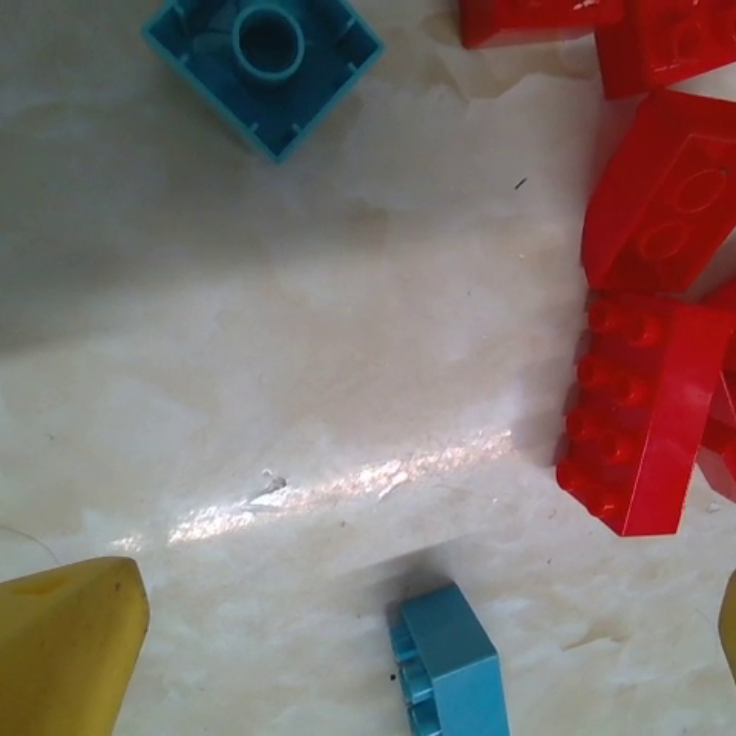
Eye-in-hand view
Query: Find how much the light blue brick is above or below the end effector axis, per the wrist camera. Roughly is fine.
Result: down: 0.07 m
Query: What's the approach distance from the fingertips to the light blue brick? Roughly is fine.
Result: approx. 0.04 m
